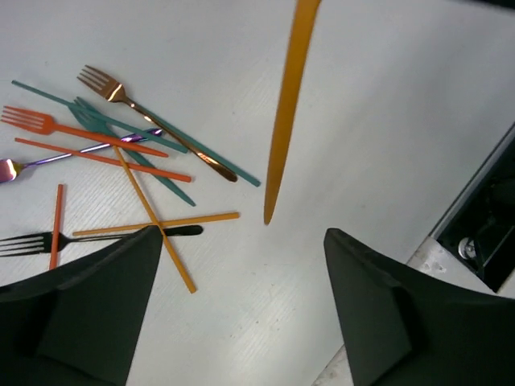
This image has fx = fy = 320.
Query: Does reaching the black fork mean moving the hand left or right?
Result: Going by the photo, left.
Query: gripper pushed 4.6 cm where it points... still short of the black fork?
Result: Yes
